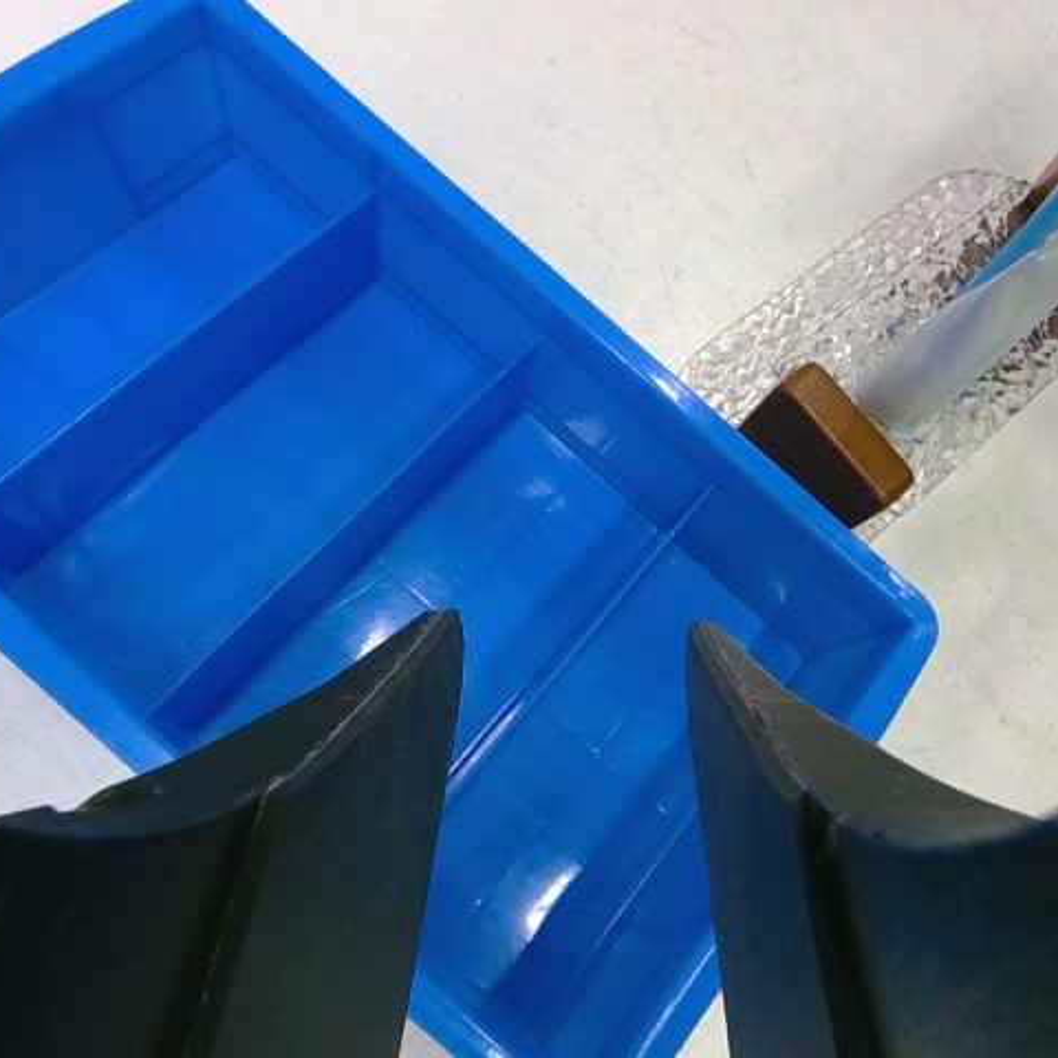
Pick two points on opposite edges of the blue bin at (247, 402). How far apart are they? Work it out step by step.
Actual span ≈ 19.6 cm
Edge pixels: (134, 764), (560, 282)
Apparent span = sqrt((560 - 134)^2 + (764 - 282)^2) = 643 px
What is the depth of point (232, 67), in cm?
31.4
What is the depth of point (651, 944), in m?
0.291
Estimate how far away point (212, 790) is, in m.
0.075
